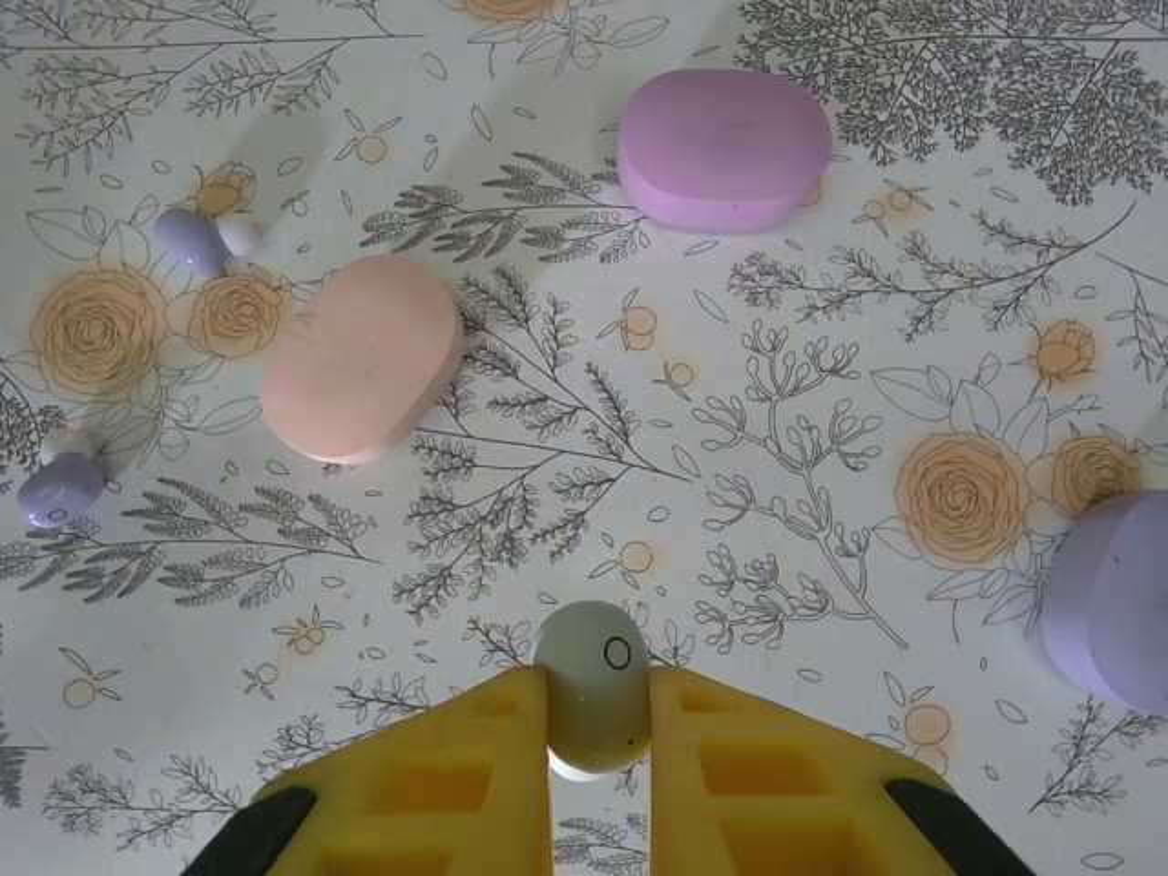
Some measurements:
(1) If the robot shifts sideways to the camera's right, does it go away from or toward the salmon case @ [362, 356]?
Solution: Away from.
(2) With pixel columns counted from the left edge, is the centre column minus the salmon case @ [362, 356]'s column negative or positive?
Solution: Positive.
